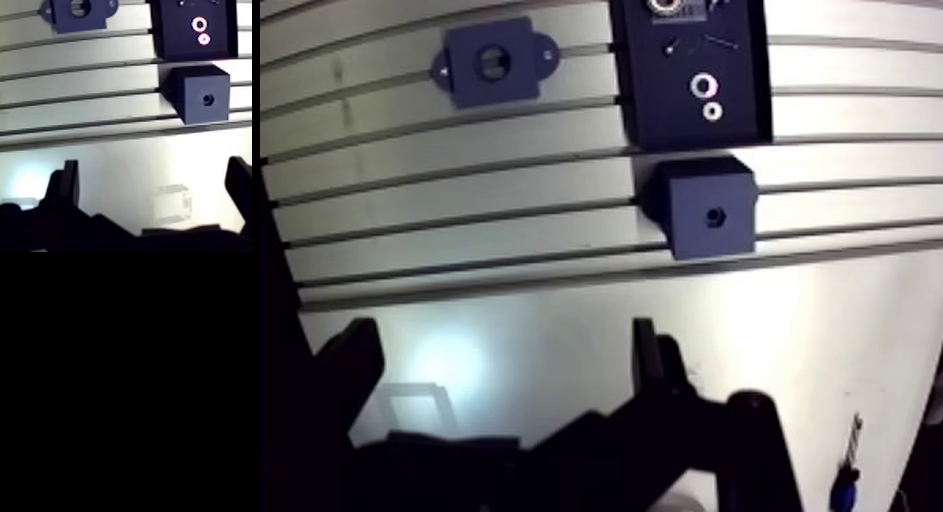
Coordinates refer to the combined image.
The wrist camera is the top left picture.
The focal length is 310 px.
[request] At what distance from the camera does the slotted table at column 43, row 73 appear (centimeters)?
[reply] Around 49.1 centimeters.
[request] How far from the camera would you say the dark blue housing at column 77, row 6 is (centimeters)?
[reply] 44.9 centimeters, roughly.
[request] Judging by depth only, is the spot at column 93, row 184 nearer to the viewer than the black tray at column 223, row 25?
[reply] No
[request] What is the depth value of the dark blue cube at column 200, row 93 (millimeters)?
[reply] That's 451 millimeters.
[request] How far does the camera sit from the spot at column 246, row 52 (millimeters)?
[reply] 502 millimeters, roughly.
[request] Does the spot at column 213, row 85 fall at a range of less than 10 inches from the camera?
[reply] No
